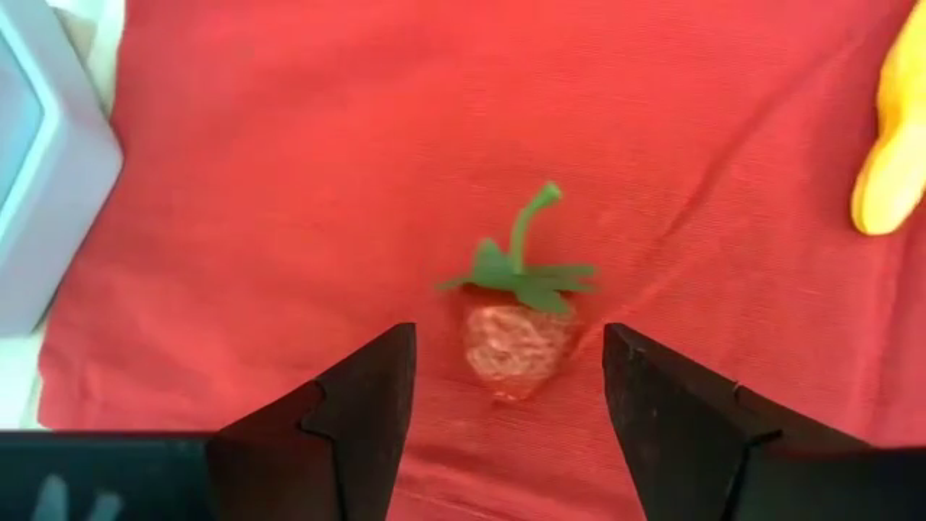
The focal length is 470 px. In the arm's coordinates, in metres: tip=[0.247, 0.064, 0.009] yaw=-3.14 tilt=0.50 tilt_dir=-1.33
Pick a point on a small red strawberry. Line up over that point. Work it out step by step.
Small red strawberry: at (510, 332)
Where the gripper would land: (511, 345)
Error right in the picture: about 0.000 m
Error up in the picture: about 0.004 m
Picture right, in the arm's axes = (cos(yaw), sin(yaw)) = (cos(-3.14), sin(-3.14)) = (-1.000, -0.002)
Picture up, in the arm's axes = (-sin(yaw), cos(yaw)) = (0.002, -1.000)
Move = error right * picture right + error up * picture up = 0.000 * (-1.000, -0.002) + 0.004 * (0.002, -1.000) = (0.000, -0.004) m
New position = tip + move = (0.247, 0.064) + (0.000, -0.004) = (0.247, 0.060) m
Distance to move = sqrt(0.000^2 + (-0.004)^2) = 0.004 m
Already lined up (within 0.02 m)? 0.004 < 0.02, so yes
